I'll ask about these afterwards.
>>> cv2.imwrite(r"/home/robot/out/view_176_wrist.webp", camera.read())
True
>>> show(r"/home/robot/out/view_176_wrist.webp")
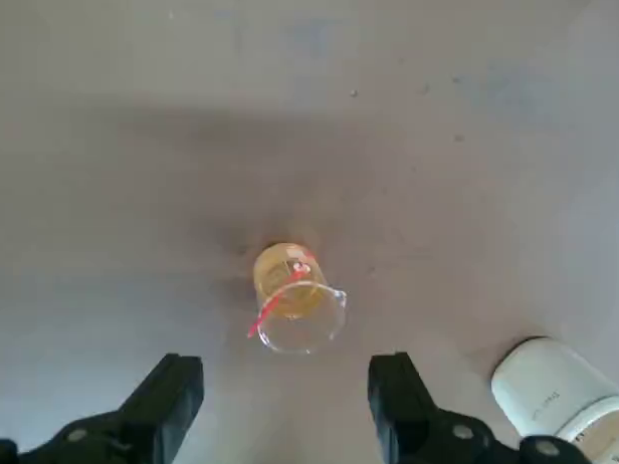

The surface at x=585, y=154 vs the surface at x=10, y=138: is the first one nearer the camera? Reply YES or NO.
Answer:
NO
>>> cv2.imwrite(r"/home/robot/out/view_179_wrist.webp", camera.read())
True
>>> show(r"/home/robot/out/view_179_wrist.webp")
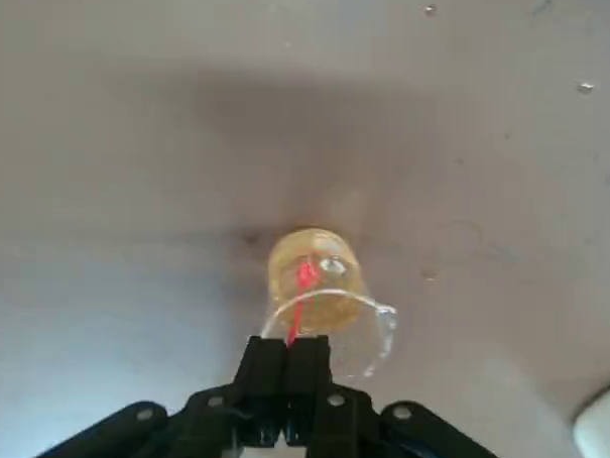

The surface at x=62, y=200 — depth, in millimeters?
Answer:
About 278mm
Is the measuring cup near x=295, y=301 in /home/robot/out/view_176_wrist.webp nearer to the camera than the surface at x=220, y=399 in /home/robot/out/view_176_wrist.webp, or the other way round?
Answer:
The measuring cup near x=295, y=301 in /home/robot/out/view_176_wrist.webp
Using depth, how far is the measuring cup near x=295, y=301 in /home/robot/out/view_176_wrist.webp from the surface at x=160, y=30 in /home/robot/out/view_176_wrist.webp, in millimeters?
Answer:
About 274mm
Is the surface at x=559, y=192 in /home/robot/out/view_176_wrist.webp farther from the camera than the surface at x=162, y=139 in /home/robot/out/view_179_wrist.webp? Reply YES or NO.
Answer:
YES
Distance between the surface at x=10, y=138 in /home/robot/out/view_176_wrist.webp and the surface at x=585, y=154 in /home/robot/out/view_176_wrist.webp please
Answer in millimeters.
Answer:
About 582mm
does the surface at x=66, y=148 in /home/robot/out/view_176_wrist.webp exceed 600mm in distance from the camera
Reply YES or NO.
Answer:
NO
